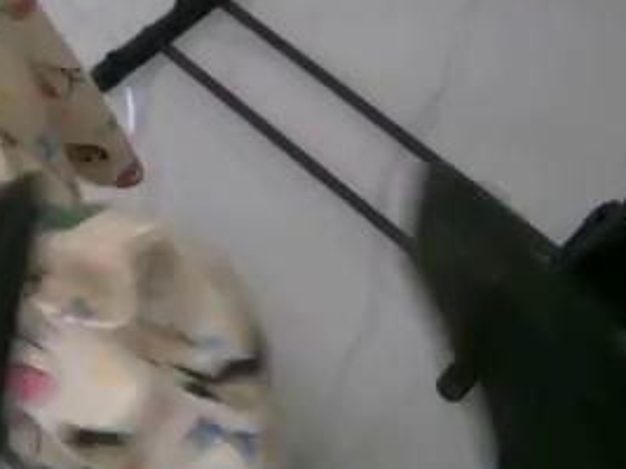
What's the depth of the surface at (348, 308) in this frame (centimeters)?
Looks like 111.1 cm.

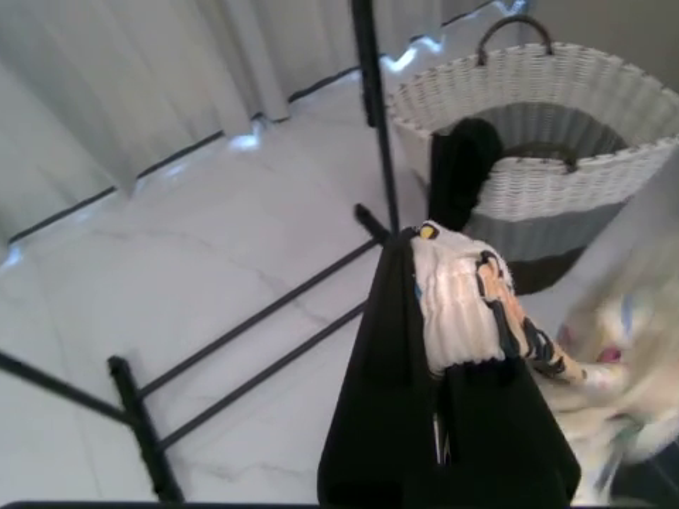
What's the depth of the surface at (303, 355) in this frame (centimeters)?
Looks like 108.4 cm.

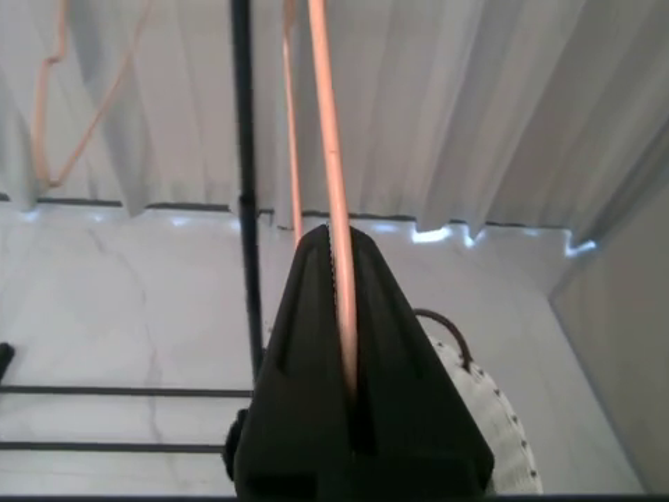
What's the depth of the surface at (587, 405) in this frame (centimeters)?
Looks like 127.1 cm.

